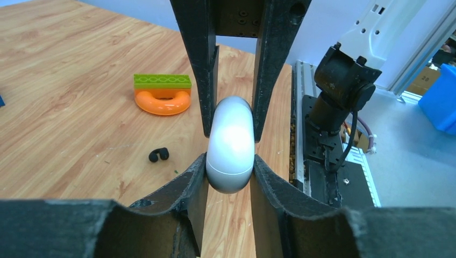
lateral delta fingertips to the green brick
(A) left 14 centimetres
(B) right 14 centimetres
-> (A)
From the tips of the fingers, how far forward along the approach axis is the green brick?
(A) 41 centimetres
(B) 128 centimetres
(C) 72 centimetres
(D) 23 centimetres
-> (D)
